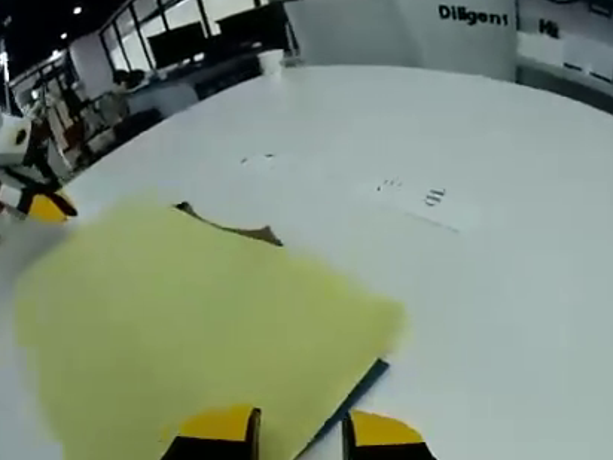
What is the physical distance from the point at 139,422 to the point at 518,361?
220 millimetres

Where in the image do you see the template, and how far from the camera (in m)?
(354, 389), 0.144 m

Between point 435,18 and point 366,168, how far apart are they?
227.3 centimetres

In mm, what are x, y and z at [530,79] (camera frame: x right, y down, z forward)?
(1382, -983, 1430)

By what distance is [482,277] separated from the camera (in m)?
0.184

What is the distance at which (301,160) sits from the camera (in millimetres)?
358

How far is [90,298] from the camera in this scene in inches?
9.29

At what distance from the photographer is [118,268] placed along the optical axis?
260 mm

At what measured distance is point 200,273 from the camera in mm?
232

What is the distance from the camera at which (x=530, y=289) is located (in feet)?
0.549

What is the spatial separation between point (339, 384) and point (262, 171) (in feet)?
0.863

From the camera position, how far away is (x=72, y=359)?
7.20 inches

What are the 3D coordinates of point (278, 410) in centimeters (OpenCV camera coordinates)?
(-1.3, 8.7, 13.4)

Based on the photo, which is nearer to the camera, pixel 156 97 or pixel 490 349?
pixel 490 349

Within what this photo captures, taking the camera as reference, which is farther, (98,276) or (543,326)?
(98,276)

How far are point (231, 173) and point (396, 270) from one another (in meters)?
0.242

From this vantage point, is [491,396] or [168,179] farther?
[168,179]

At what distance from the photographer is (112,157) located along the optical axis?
0.605m
